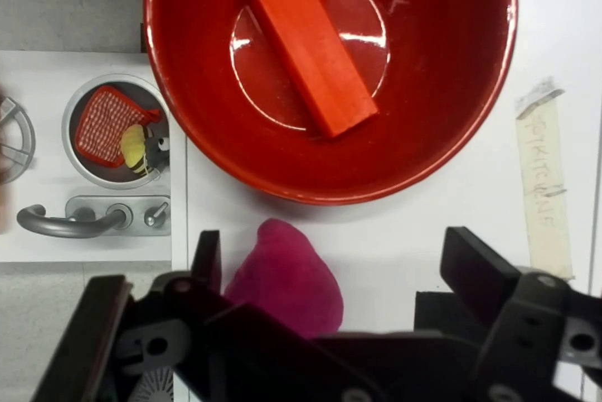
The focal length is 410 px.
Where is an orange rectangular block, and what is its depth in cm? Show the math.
Pixel: (294, 20)
Edges: (288, 71), (341, 40)
Span in pixels = sqrt((341 - 288)**2 + (71 - 40)**2) = 61 px
Actual span ~ 3.0 cm
Depth = focal length * actual span / span in pixels = 410 * 3.0 / 61 = 20.2 cm
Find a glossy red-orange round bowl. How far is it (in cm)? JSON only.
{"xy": [430, 48], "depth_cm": 21.2}
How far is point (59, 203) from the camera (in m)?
0.596
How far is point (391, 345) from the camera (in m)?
0.094
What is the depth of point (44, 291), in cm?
105.8
